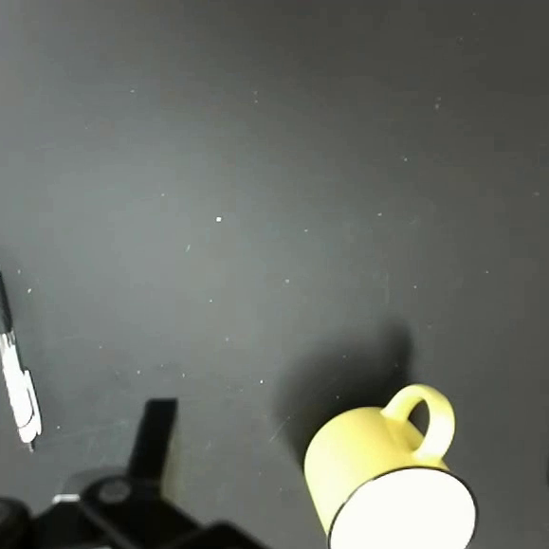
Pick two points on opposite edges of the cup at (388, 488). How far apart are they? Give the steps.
Physical span ~ 8.9 cm
Edge pixels: (314, 507), (452, 473)
Span in pixels = sqrt((452 - 314)**2 + (507 - 473)**2) = 142 px
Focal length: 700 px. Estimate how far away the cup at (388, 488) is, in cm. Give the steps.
Distance from the camera = focal length * physical span / span in pixels = 700 * 8.9 / 142 = 43.9 cm
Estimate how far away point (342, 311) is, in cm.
45.5
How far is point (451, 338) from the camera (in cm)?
47.7
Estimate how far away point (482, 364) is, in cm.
48.9
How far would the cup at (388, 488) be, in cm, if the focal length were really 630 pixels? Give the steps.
Distance from the camera = focal length * physical span / span in pixels = 630 * 8.9 / 142 = 39.5 cm
